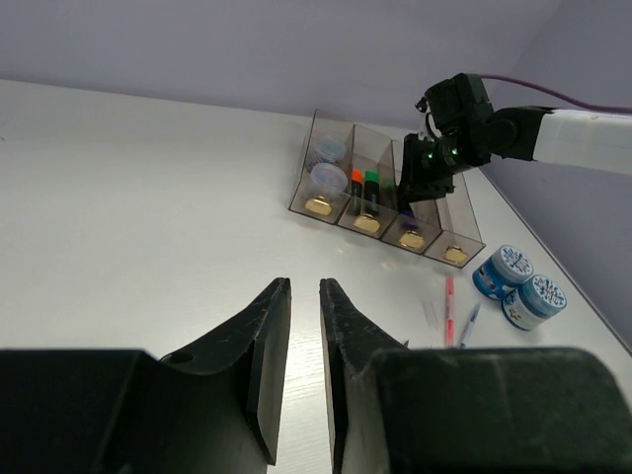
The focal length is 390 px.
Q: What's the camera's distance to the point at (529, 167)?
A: 87.2cm
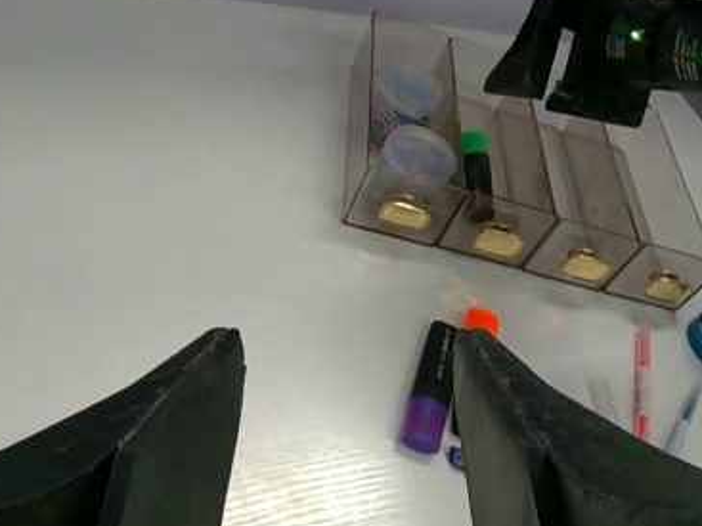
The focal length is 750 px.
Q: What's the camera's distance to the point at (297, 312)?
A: 51.4cm
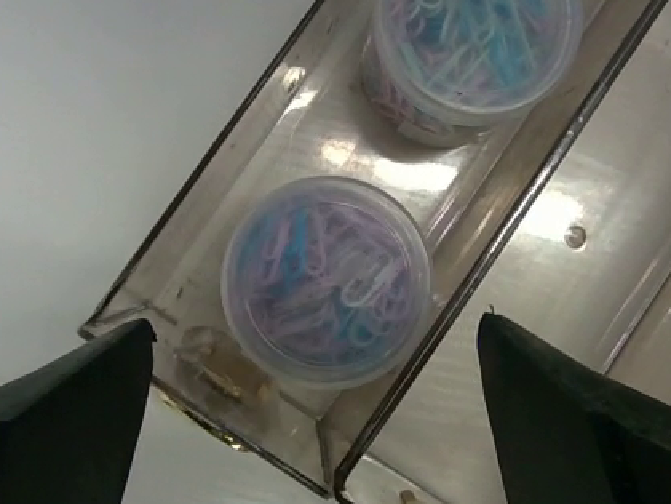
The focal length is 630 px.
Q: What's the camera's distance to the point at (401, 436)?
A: 23.2cm
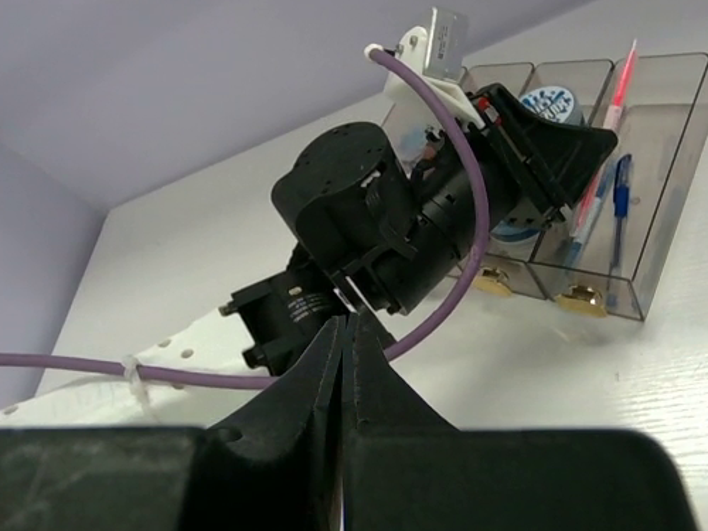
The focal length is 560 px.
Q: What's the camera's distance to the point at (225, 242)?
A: 78.2cm
